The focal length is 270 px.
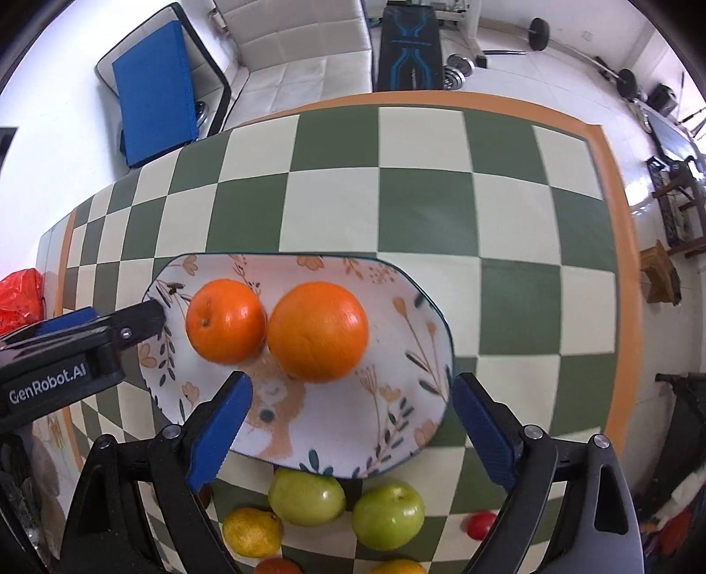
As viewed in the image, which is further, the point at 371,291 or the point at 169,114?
the point at 169,114

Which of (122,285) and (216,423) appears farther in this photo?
(122,285)

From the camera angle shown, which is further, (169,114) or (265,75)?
(265,75)

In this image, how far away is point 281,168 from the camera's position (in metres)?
0.222

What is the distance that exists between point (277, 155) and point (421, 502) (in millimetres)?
316

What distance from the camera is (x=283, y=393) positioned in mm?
198

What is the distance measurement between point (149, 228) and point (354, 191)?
0.240 metres

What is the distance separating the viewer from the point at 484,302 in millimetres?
187

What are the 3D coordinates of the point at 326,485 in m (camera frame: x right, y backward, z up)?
(-0.017, -0.164, -0.135)

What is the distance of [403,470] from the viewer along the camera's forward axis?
185 millimetres

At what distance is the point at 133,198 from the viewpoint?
259 mm

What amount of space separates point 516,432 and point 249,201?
250 millimetres

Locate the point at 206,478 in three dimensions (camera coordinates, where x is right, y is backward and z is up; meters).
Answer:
(-0.045, -0.063, -0.056)

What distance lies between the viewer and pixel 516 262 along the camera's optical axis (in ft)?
0.606

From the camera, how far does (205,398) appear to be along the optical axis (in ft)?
0.679

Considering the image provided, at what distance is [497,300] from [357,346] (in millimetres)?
114

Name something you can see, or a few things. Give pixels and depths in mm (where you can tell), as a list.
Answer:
- green-and-cream checked table (424,194): 200 mm
- yellow citrus (252,532)
- flowered oval plate (397,398): 182 mm
- small red tomato (479,526)

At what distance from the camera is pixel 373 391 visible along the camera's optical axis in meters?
0.187
